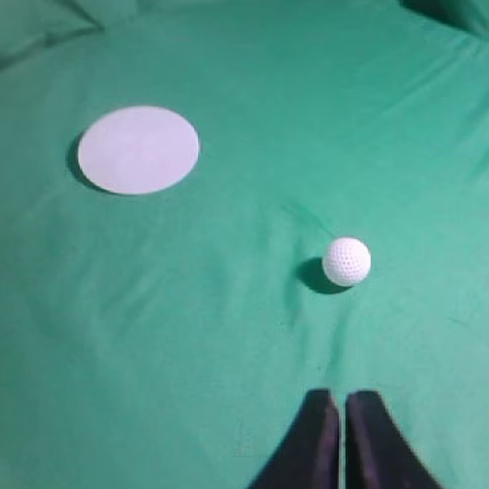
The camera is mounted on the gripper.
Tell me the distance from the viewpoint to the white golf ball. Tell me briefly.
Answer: 0.518m, roughly.
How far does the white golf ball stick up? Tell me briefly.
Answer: Its top is 0.039m up.
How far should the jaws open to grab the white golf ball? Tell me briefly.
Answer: I'd estimate 0.038m.
